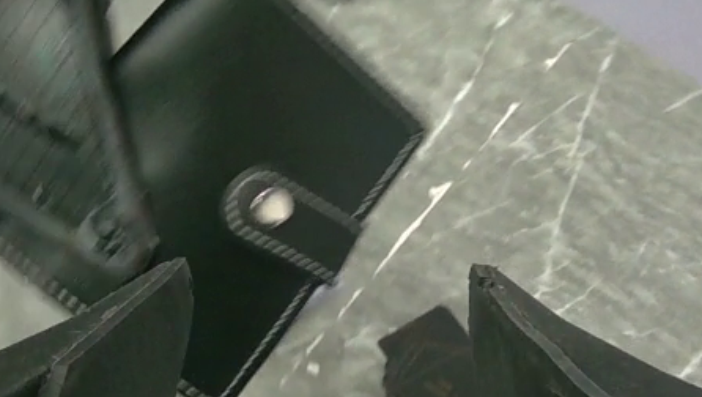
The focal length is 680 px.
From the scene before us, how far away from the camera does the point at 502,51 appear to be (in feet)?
1.958

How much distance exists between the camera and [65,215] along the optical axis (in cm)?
17.1

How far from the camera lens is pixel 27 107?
0.557 feet

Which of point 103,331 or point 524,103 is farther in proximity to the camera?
point 524,103

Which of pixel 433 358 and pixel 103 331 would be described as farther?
pixel 433 358

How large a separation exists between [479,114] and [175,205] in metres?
0.398

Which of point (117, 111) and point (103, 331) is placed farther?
point (117, 111)

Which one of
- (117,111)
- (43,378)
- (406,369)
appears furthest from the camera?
(406,369)

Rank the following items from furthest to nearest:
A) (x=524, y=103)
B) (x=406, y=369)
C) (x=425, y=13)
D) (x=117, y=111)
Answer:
(x=425, y=13) → (x=524, y=103) → (x=406, y=369) → (x=117, y=111)

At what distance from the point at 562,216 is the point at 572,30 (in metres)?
0.220

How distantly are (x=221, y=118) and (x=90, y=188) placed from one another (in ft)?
0.129

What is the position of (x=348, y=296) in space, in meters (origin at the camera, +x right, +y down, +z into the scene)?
(-0.002, 0.061, 0.428)

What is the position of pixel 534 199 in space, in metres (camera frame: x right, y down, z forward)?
(0.136, 0.001, 0.506)

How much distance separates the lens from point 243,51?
0.628 feet

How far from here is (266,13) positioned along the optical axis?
19.4 centimetres

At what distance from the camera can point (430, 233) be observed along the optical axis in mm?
469

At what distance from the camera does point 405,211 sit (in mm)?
474

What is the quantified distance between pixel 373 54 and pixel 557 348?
0.486 meters

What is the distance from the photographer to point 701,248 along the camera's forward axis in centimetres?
51.3

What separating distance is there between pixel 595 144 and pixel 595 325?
16.7 centimetres

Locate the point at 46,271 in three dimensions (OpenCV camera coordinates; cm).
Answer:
(-7.7, 1.9, 17.3)

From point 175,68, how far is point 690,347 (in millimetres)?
412

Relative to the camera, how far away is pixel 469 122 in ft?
1.765
